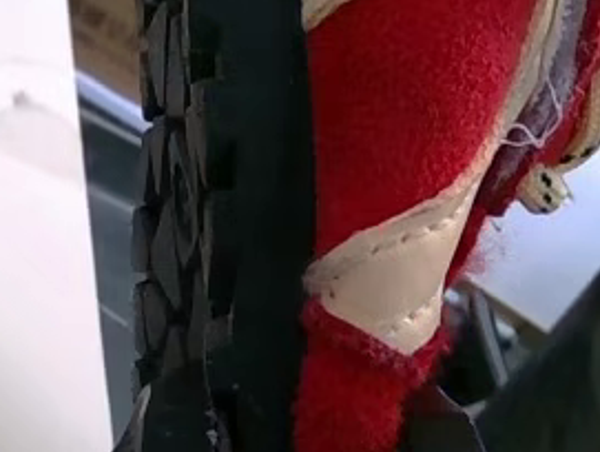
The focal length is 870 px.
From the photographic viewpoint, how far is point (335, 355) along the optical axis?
0.075 metres

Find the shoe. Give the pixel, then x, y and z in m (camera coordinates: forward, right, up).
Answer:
(426,67), at (0.075, 0.010, 0.013)

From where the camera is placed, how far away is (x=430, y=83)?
0.075 meters

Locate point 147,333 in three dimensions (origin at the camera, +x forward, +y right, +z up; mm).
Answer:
(123, -22, -15)

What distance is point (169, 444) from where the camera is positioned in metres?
0.072

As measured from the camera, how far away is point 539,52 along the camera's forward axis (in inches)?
3.20

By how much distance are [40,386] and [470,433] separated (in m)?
0.282

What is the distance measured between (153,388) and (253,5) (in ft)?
0.122

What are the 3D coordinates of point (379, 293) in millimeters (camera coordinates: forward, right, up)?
(75, 7, -6)

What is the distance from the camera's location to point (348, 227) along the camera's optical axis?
7.6 centimetres

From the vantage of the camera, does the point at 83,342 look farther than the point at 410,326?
Yes

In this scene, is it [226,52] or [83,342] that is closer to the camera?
[226,52]

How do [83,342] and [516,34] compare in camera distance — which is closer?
[516,34]

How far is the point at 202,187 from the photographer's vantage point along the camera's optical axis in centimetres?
8.8

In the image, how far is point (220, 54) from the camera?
0.086 m

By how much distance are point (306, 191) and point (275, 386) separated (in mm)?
18

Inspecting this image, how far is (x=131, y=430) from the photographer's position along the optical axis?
7.5 cm
